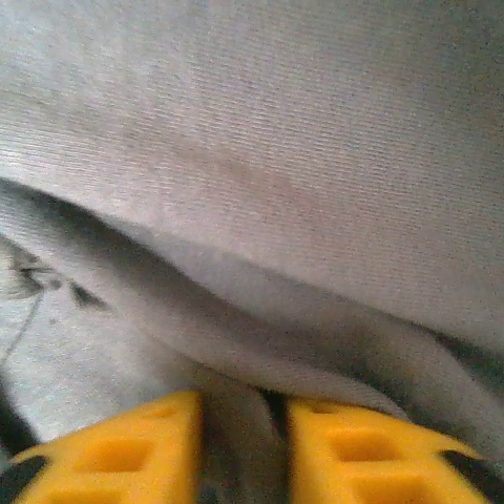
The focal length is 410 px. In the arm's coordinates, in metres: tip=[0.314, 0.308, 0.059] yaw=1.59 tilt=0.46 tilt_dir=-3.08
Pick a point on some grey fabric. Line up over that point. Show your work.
Grey fabric: pixel (317, 156)
Spot straight below the gripper: (241, 407)
Offset right in the picture ≈ 0.014 m
Offset up in the picture ≈ 0.051 m
Picture right, in the arm's axes = (cos(yaw), sin(yaw)) = (cos(1.59), sin(1.59)) = (-0.019, 1.000)
Picture up, in the arm's axes = (-sin(yaw), cos(yaw)) = (-1.000, -0.019)
Move = offset right × picture right + offset up × picture up = 0.014 × (-0.019, 1.000) + 0.051 × (-1.000, -0.019) = (-0.051, 0.013) m
Target = tip + move = (0.314, 0.308) + (-0.051, 0.013) = (0.263, 0.321) m
Length of the move = √((-0.051)² + 0.013²) = 0.053 m
Lined up to begin with (within 0.02 m)? 0.053 ≥ 0.02, so no
